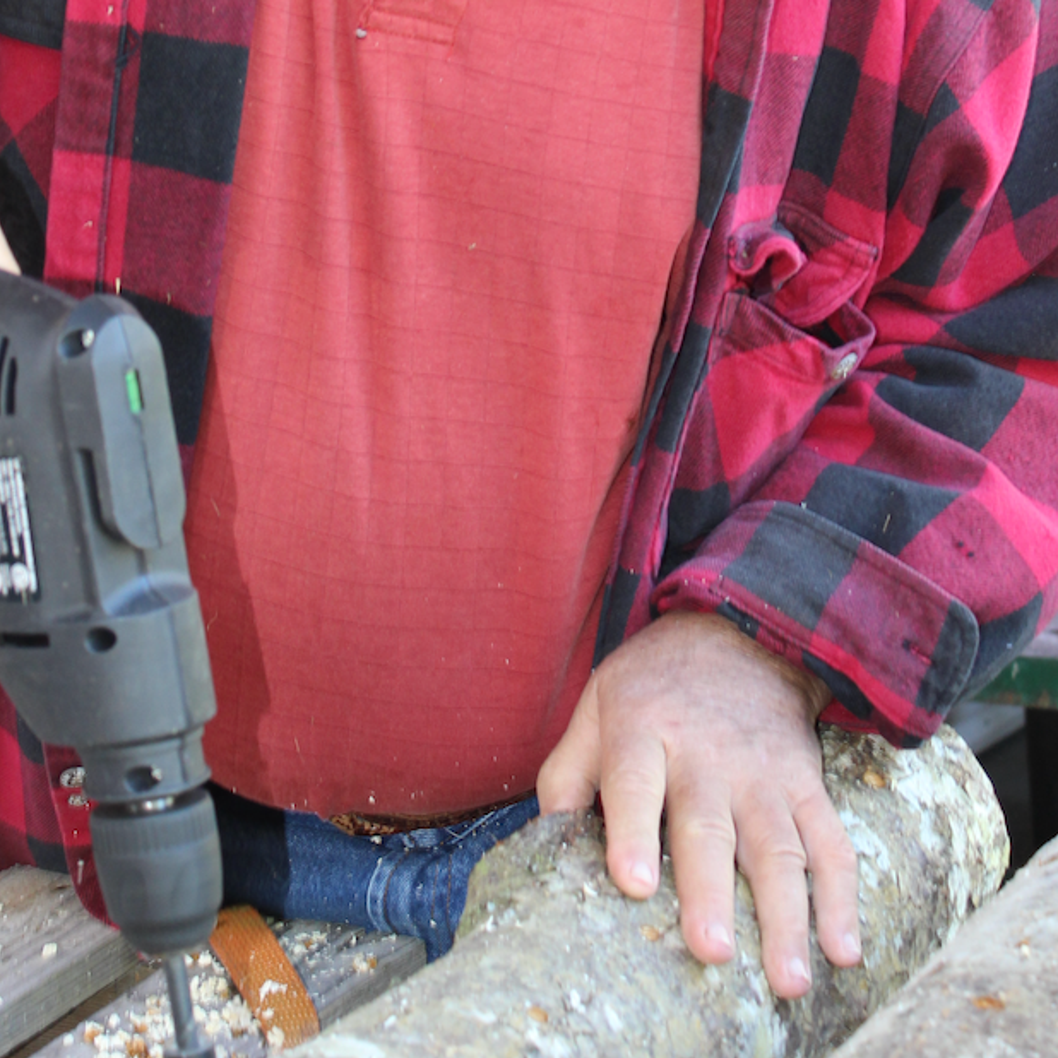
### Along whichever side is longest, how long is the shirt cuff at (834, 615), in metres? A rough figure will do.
0.12 meters.

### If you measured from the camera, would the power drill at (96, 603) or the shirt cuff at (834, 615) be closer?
The power drill.

